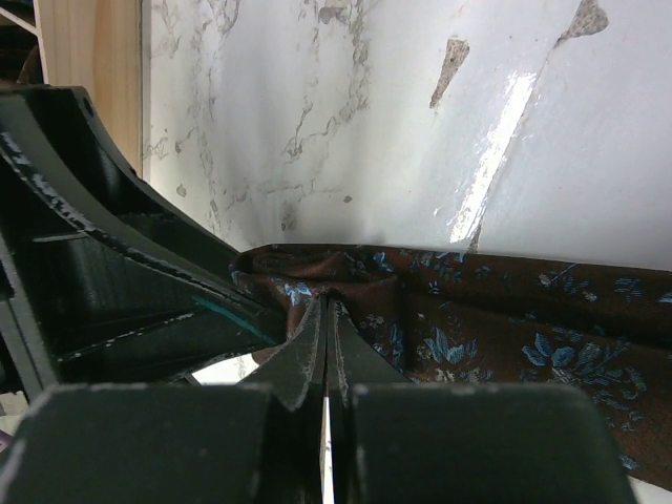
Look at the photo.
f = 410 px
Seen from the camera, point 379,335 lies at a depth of 0.137 m.
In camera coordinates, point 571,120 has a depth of 0.106 m.
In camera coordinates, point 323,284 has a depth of 0.147 m.
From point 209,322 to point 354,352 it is 0.078 m.
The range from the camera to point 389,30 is 0.133 m.
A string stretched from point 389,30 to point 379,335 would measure 0.100 m.
